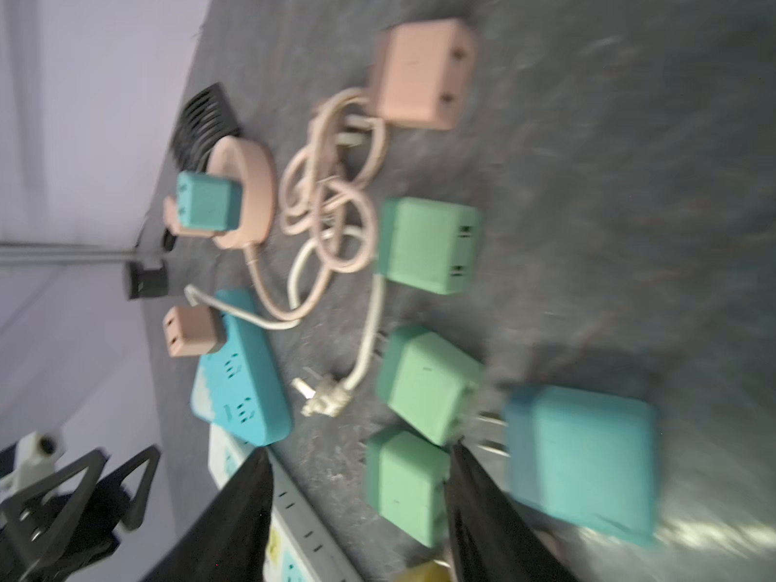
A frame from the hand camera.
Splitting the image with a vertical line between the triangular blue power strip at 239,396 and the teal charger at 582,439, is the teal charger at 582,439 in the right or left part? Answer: Right.
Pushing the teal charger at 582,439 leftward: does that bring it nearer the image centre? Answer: Yes.
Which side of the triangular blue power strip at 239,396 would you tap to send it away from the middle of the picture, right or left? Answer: Right.
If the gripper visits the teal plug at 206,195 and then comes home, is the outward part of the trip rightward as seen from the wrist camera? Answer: No.
